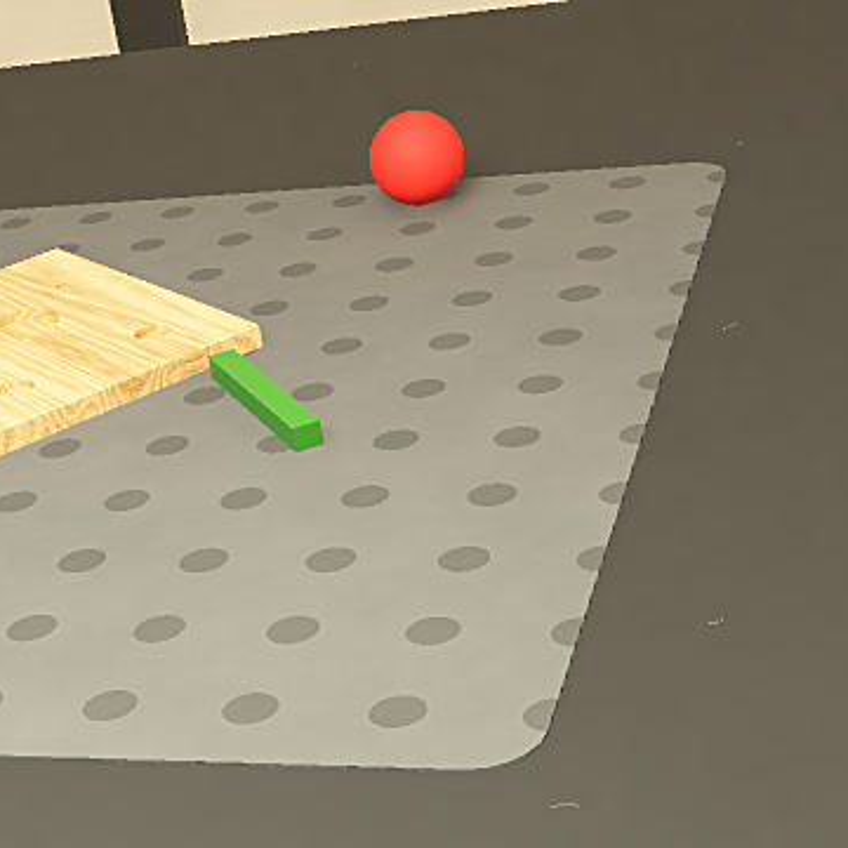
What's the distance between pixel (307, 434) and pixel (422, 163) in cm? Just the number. 22
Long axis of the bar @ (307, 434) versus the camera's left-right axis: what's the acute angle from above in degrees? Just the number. 64
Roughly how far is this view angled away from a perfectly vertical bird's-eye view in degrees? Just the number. 66
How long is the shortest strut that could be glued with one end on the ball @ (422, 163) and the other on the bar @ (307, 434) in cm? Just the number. 15
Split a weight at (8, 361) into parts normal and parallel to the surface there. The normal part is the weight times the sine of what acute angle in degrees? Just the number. 89
